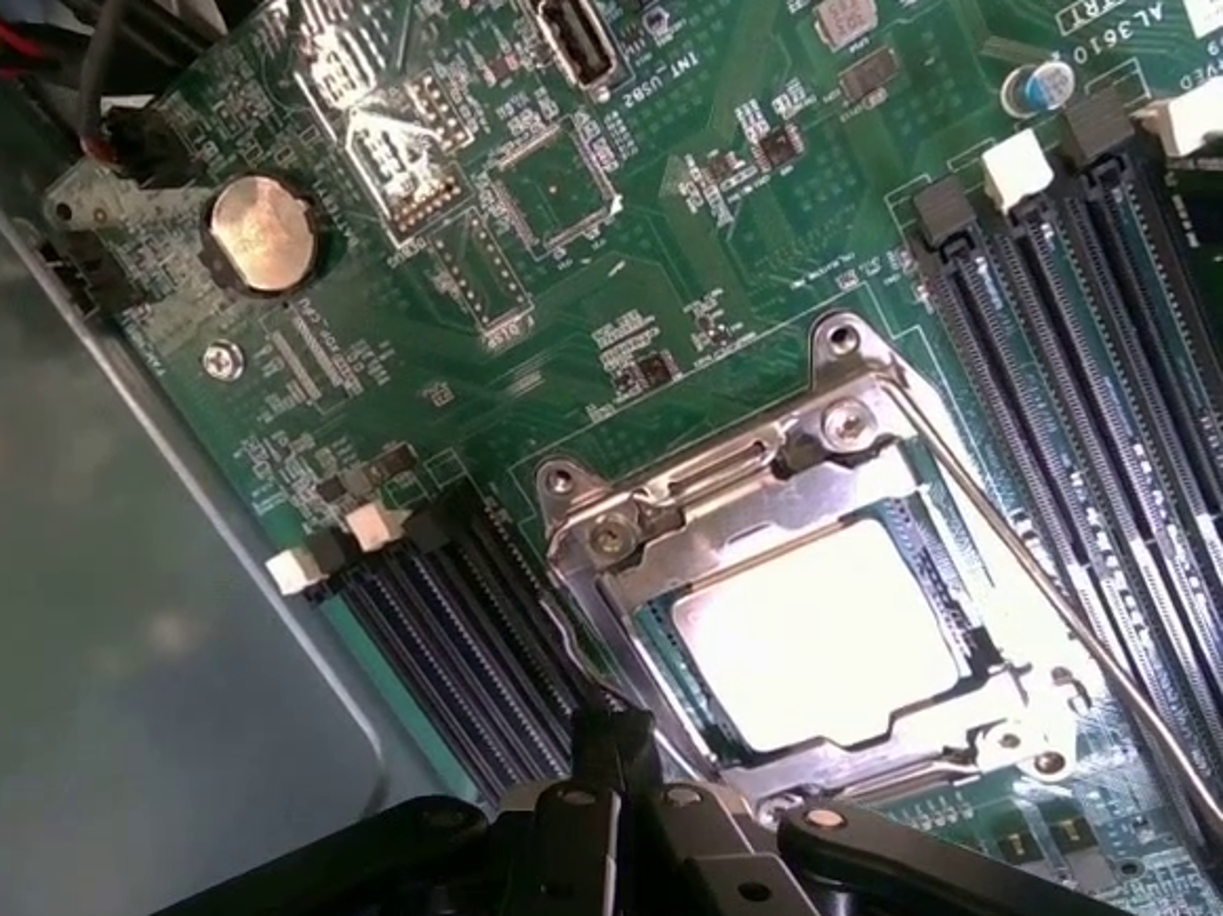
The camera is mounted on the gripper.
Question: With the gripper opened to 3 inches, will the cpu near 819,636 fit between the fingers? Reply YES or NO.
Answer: YES

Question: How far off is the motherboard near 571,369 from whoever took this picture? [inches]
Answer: I'd estimate 5.9 inches.

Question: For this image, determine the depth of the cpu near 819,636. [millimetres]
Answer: Its depth is about 152 millimetres.

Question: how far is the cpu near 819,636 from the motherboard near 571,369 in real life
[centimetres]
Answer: About 6.7 centimetres, straight-line.

